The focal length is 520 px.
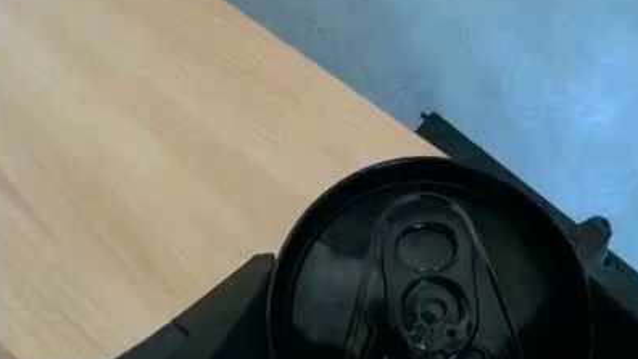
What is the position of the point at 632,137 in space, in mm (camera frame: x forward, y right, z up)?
(1205, 755, 102)

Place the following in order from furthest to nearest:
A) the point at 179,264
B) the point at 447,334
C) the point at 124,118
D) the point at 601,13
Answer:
1. the point at 601,13
2. the point at 124,118
3. the point at 179,264
4. the point at 447,334

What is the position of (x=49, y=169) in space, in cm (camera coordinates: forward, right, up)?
(27.1, -13.2, 0.4)

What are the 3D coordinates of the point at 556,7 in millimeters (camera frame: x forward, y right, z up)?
(1324, 615, 446)

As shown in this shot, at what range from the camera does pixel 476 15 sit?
132.8 centimetres

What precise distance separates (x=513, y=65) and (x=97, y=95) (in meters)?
1.186

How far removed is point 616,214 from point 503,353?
1.248 meters

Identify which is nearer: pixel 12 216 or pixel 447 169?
pixel 447 169

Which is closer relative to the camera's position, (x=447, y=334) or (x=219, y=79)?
(x=447, y=334)

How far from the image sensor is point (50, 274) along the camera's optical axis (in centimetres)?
25.4

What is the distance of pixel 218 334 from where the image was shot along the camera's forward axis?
2.87 inches

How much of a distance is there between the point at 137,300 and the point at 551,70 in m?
1.263

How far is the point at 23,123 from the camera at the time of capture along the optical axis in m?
0.280

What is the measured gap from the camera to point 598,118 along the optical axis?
1.225 meters

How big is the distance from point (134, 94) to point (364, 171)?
0.216 m

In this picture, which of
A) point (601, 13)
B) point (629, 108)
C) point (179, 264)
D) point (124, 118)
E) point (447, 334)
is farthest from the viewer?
point (601, 13)

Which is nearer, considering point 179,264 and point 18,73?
point 179,264

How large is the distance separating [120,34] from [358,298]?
9.81 inches

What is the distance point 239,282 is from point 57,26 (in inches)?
10.16

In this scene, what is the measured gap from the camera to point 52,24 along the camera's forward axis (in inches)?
11.69

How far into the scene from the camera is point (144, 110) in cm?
27.7

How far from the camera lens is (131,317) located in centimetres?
24.4

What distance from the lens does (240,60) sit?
0.925 ft
